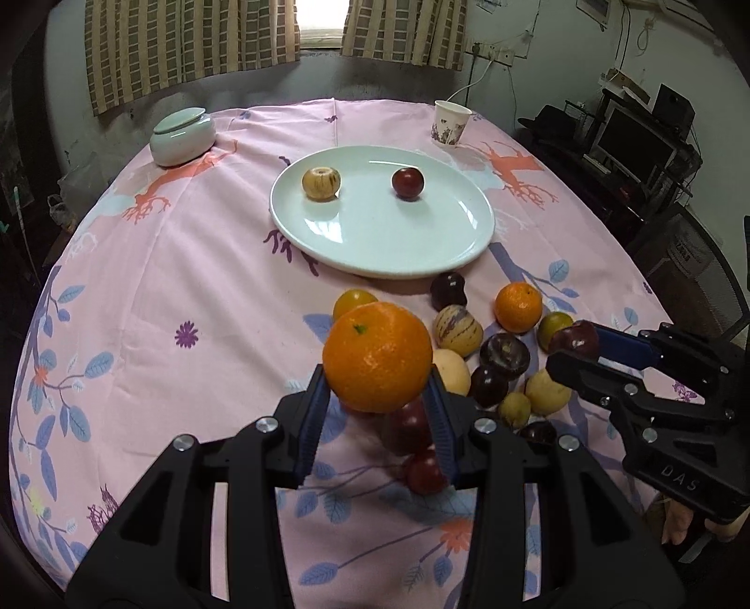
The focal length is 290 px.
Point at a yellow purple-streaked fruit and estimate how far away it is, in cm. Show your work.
Pixel: (459, 332)
Edges: (439, 312), (473, 351)
Size in pixels = √((473 - 439)² + (351 - 312)²) = 52 px
Physical size ≈ 4.0 cm
Depth = focal length · physical size / size in pixels = 290 · 4.0 / 52 = 22.3 cm
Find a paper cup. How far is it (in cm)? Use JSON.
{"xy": [451, 117], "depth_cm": 42.8}
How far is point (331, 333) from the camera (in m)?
0.111
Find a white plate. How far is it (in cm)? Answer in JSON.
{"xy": [368, 233], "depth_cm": 30.1}
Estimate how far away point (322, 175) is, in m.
0.307
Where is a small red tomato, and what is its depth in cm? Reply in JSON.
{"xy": [407, 180], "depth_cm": 32.5}
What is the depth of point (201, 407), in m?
0.177
